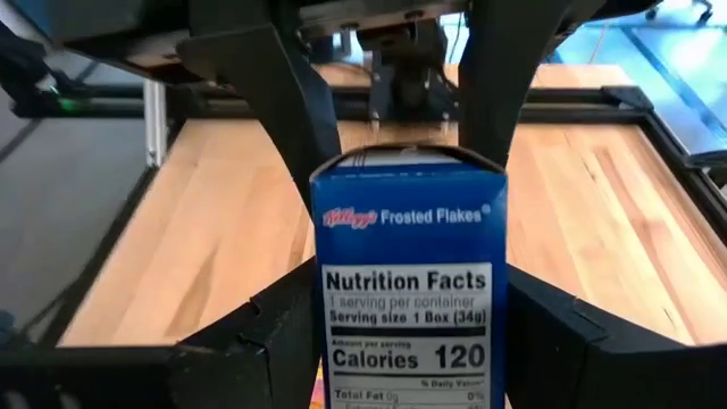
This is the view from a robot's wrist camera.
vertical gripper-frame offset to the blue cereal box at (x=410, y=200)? 2.9 centimetres up
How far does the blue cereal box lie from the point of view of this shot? 7.8 centimetres
